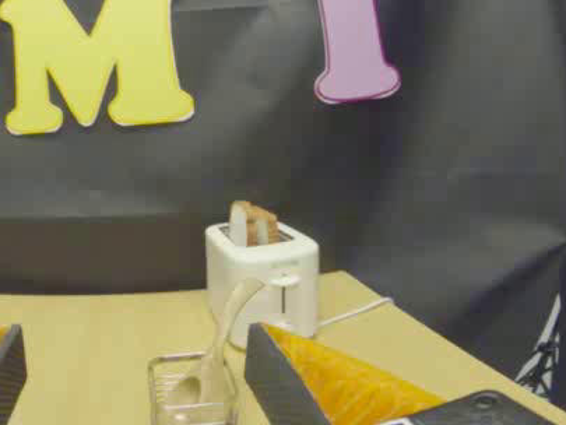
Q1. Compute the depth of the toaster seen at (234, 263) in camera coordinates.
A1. About 56.9 cm

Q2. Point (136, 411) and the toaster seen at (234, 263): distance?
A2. About 23.4 cm

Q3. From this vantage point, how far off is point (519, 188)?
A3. About 79.8 cm

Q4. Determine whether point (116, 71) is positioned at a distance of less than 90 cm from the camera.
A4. Yes

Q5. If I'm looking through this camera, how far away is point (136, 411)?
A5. About 45.3 cm

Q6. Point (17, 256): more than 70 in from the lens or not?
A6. No

